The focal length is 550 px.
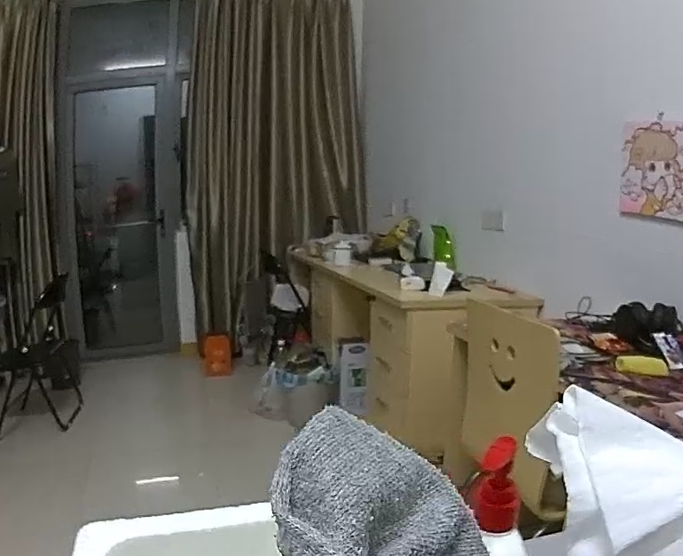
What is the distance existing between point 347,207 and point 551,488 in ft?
9.761

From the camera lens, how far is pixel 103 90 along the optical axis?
348.7cm

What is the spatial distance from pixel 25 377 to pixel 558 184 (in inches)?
121.93

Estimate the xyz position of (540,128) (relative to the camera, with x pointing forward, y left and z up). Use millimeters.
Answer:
(1979, -745, 617)

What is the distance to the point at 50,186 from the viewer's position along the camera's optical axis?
3310 mm

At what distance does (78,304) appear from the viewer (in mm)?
3589

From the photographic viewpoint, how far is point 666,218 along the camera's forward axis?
140.5 centimetres

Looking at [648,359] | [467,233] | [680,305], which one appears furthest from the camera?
[467,233]

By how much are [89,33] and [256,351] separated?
2.639 meters

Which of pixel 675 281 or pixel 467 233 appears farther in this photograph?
pixel 467 233

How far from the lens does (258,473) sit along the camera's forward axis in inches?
82.12

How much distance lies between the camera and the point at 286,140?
12.231 feet

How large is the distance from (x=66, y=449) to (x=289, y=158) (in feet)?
7.799

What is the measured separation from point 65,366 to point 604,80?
3070 millimetres

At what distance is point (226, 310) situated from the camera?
366.4cm

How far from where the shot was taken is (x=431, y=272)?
7.195 ft

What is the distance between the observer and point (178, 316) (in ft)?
12.387

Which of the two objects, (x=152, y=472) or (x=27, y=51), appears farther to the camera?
(x=27, y=51)

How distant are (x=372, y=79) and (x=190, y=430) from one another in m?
2.592

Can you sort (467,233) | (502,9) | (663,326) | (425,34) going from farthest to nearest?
(425,34)
(467,233)
(502,9)
(663,326)

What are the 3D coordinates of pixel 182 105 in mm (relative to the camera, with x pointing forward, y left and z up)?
(3645, 1095, 1275)

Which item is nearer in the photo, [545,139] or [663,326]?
[663,326]

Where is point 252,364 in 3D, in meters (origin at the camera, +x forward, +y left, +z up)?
(3.508, 0.582, -0.554)
